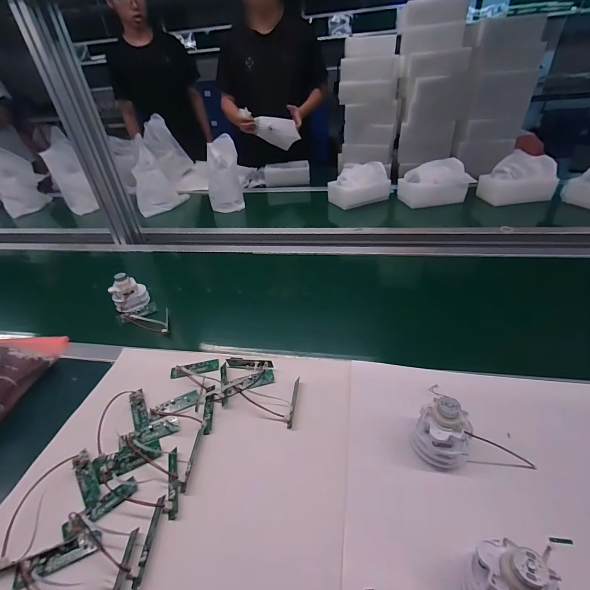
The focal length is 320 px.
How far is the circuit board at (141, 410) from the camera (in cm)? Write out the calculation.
Endpoints: (135, 391), (143, 429)
Physical size ≈ 6.0 cm
Size in pixels = √((143 − 135)² + (429 − 391)²) = 39 px
Distance = focal length × physical size / size in pixels = 320 × 6.0 / 39 = 49.2 cm
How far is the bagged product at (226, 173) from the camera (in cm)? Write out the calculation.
Endpoints: (219, 135), (231, 213)
Physical size ≈ 30.1 cm
Size in pixels = √((231 − 219)² + (213 − 135)²) = 79 px
Distance = focal length × physical size / size in pixels = 320 × 30.1 / 79 = 121.9 cm
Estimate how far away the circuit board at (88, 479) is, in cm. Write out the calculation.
Endpoints: (79, 452), (94, 503)
Physical size ≈ 6.9 cm
Size in pixels = √((94 − 79)² + (503 − 452)²) = 53 px
Distance = focal length × physical size / size in pixels = 320 × 6.9 / 53 = 41.7 cm
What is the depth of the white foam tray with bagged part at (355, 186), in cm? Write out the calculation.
Endpoints: (327, 196), (390, 180)
Physical size ≈ 24.6 cm
Size in pixels = √((390 − 327)² + (196 − 180)²) = 65 px
Distance = focal length × physical size / size in pixels = 320 × 24.6 / 65 = 121.1 cm
